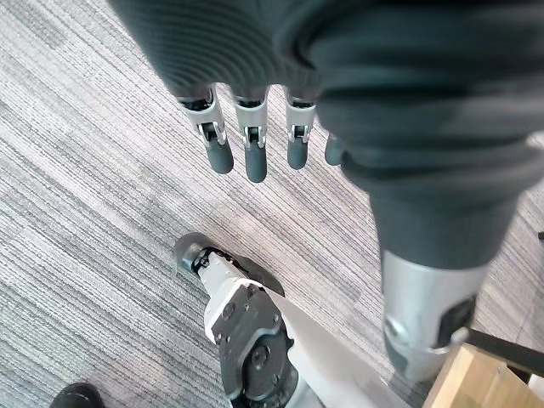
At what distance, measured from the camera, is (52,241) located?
387 millimetres

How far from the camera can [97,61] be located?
41.3 centimetres

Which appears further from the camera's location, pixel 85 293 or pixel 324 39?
pixel 85 293

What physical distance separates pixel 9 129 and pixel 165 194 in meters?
0.24

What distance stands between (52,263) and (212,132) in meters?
0.41

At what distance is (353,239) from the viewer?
491mm

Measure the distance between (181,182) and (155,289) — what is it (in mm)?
179

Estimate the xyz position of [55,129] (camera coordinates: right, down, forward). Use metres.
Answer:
(-0.349, -0.126, 0.397)

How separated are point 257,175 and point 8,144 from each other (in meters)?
0.44

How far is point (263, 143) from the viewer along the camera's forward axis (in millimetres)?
161

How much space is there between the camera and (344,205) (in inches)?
19.42

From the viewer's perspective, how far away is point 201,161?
1.439 feet

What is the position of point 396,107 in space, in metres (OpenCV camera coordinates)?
(0.020, -0.018, 0.044)

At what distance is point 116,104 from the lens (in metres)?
0.42

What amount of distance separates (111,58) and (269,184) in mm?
329

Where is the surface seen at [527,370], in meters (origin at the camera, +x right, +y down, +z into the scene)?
(0.283, 0.182, 0.286)

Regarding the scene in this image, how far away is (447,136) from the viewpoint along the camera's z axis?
0.143ft

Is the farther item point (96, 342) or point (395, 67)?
point (96, 342)

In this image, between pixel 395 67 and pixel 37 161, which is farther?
pixel 37 161

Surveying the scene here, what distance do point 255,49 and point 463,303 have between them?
78 mm

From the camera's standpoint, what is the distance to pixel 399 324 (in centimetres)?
6.7
